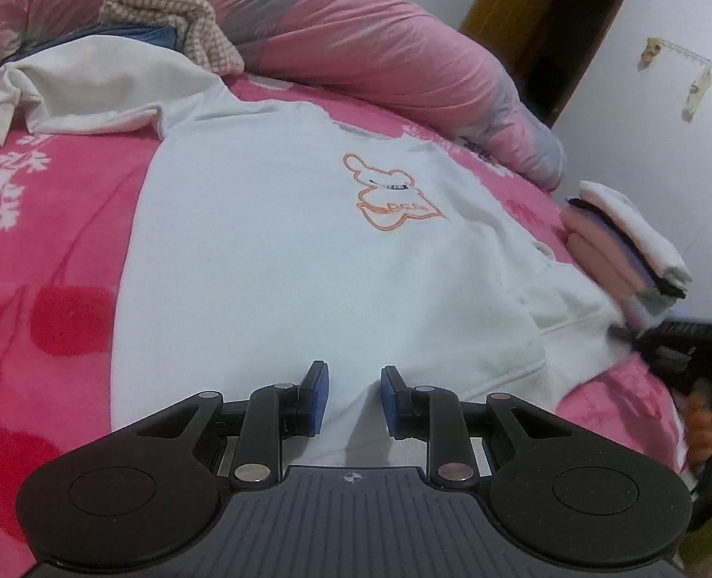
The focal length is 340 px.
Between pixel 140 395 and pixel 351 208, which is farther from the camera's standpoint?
pixel 351 208

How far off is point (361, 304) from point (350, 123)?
468 mm

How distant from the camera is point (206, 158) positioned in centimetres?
25.8

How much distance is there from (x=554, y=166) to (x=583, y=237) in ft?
1.721

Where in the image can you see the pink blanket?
(54, 275)

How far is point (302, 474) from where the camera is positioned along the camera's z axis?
6.1cm

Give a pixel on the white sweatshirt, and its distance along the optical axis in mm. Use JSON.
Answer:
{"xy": [279, 247], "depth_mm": 210}

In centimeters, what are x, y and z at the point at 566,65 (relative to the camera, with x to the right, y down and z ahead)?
(142.1, -151.8, 163.5)

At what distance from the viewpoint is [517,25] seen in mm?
1742

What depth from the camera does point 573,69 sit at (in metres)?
1.580

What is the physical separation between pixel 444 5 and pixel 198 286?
98.98 inches

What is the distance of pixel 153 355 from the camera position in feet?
0.402

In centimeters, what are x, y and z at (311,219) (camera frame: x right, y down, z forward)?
(-3.3, -5.1, 24.9)

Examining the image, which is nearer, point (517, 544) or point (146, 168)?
point (517, 544)

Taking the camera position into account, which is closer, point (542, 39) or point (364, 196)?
point (364, 196)

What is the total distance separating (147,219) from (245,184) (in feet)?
0.298

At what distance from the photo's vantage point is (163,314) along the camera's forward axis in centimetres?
13.9

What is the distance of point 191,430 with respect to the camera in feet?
0.234

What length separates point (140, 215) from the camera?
180 millimetres
